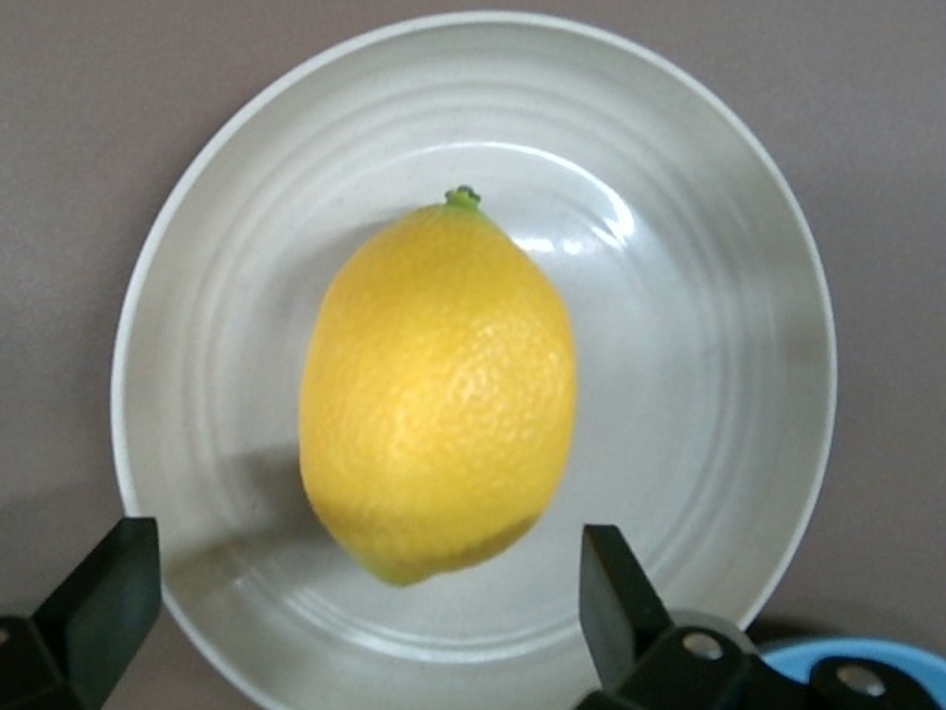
pixel of the lemon: [438, 387]
